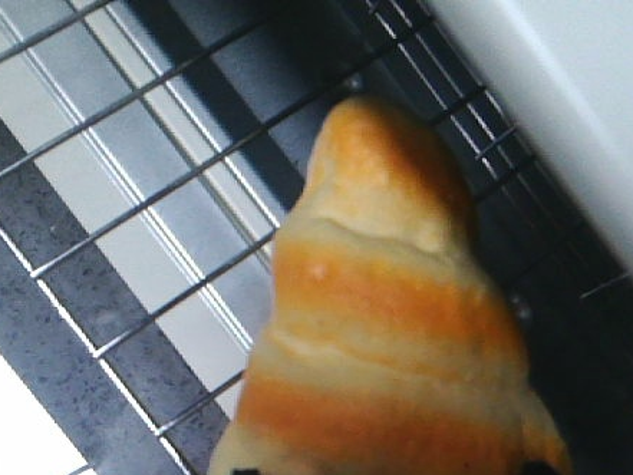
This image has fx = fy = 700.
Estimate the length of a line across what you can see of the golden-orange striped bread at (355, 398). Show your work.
True span ≈ 5.4 cm
Edges: (246, 378), (558, 436)
Span in pixels = √((558 - 246)² + (436 - 378)²) = 317 px
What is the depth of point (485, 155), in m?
0.256
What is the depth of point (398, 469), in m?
0.107
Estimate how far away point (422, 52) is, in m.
0.252
